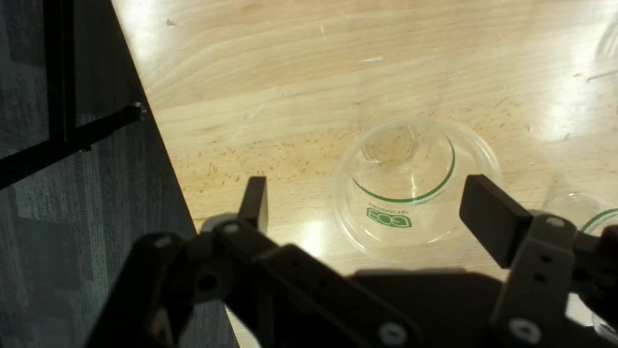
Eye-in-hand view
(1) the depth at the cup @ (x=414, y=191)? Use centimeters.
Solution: 31.6
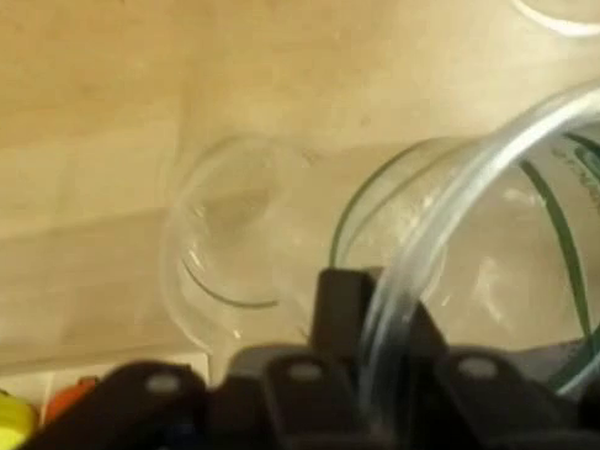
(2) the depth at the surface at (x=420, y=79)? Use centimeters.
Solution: 44.8
